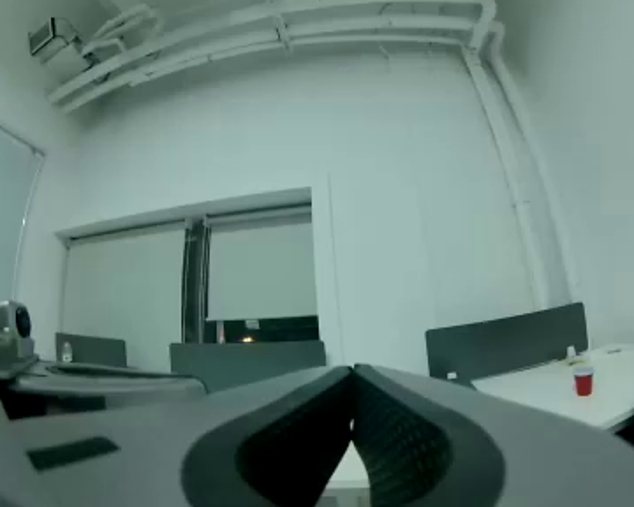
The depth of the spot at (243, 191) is 1.501 m.
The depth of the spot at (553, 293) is 1.039 m.
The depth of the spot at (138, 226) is 1.790 m.
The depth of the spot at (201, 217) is 1.704 m.
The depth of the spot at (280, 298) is 1.506 m.
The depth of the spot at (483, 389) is 0.861 m.
